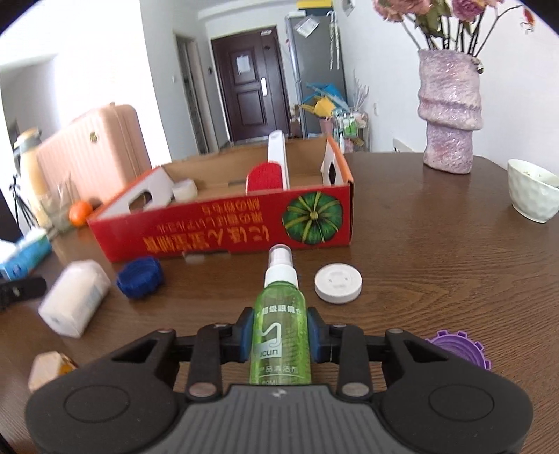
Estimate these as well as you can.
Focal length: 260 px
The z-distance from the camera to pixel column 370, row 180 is 408 millimeters.
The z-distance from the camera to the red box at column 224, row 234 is 271 millimeters.
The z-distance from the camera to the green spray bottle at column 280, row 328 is 121 millimeters.
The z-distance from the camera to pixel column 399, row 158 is 494 millimeters.
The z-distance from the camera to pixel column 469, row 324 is 163 millimeters.
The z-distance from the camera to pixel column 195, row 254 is 301 millimeters.
